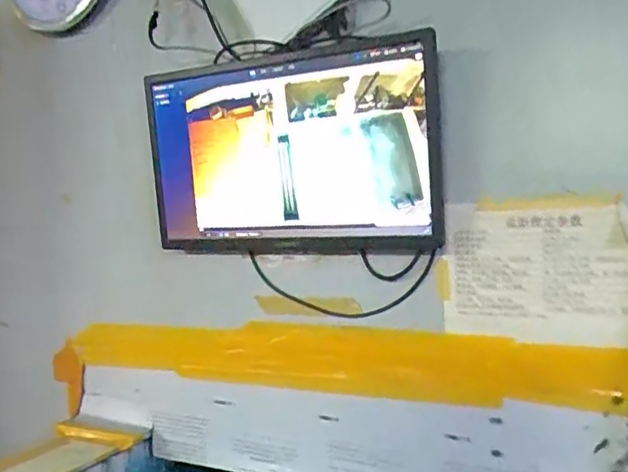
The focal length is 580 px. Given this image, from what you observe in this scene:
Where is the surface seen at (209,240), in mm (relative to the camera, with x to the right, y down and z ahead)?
(-182, 8, 1013)

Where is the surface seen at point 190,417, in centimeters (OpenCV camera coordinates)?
(-23.2, 34.1, 109.3)

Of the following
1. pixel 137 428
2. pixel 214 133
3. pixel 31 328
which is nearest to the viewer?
pixel 214 133

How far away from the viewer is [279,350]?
3.308 ft

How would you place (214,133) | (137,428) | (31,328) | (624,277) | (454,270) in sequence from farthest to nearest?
(31,328) → (137,428) → (214,133) → (454,270) → (624,277)

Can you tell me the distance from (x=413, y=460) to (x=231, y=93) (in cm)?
64.3

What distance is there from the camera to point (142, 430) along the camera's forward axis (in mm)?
1107

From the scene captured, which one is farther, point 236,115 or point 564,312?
point 236,115

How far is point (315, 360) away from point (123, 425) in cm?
43.3

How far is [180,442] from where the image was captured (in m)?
1.094

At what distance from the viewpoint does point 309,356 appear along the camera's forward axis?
987 mm

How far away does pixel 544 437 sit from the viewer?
0.814 meters

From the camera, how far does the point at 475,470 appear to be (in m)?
0.853

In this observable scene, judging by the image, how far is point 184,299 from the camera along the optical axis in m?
1.160

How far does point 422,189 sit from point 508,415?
350mm

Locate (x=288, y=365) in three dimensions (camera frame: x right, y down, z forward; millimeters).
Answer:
(-45, 225, 1008)

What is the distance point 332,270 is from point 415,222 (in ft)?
0.565

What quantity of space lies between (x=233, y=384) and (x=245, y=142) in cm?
43.5

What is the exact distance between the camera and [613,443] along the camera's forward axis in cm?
78.4

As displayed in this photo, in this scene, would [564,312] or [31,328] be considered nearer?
[564,312]

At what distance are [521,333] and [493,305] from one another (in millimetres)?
54

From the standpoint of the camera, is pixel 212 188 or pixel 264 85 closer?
pixel 264 85

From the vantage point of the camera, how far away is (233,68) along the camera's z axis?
94.5cm
